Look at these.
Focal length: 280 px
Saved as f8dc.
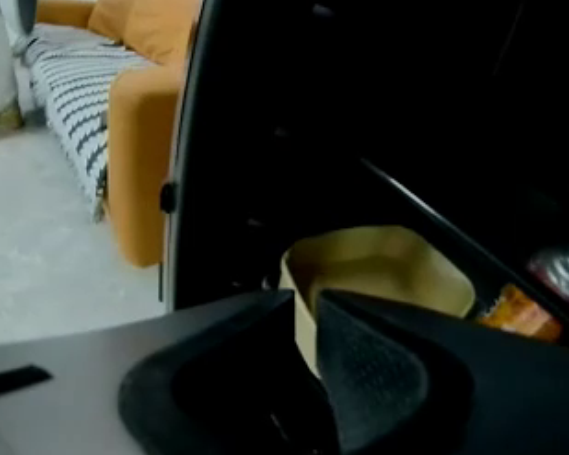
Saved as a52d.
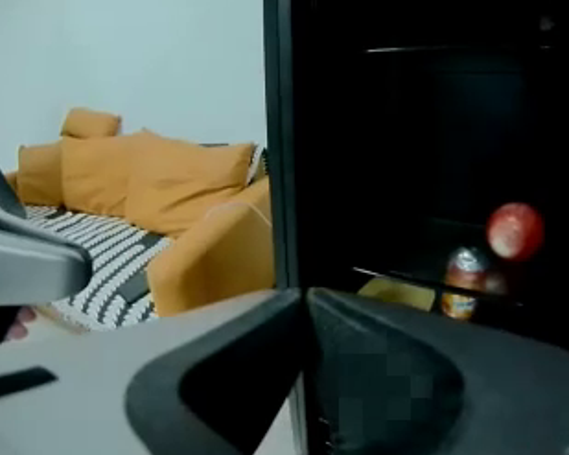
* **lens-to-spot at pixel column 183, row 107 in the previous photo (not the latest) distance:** 12.5 centimetres.
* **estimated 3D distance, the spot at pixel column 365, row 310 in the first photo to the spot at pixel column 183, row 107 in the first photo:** 12.1 centimetres.
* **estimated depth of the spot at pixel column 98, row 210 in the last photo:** 111.3 centimetres.
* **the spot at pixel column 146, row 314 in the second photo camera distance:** 62.9 centimetres.
